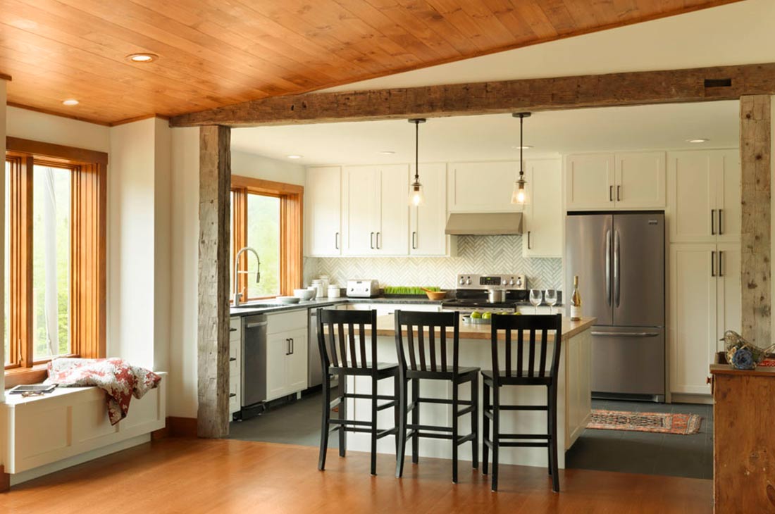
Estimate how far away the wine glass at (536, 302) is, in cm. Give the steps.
Opposite edges: (536, 288), (536, 312)
Actual size ~ 17.8 cm
Size in the image = 312 - 288 = 24 px
Focal length ~ 810 px
Distance from the camera = focal length * actual size / size in the image = 810 * 17.8 / 24 = 600.8 cm
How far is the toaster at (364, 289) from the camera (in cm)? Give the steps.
Opposite edges: (346, 288), (379, 288)
Actual size ~ 36.4 cm
Size in the image = 379 - 346 = 33 px
Distance from the camera = focal length * actual size / size in the image = 810 * 36.4 / 33 = 893.5 cm
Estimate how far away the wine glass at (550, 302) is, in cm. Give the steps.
Opposite edges: (551, 289), (551, 313)
Actual size ~ 17.7 cm
Size in the image = 313 - 289 = 24 px
Distance from the camera = focal length * actual size / size in the image = 810 * 17.7 / 24 = 597.4 cm
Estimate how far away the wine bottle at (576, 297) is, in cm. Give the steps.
Opposite edges: (575, 275), (575, 320)
Actual size ~ 32.8 cm
Size in the image = 320 - 275 = 45 px
Distance from the camera = focal length * actual size / size in the image = 810 * 32.8 / 45 = 590.4 cm
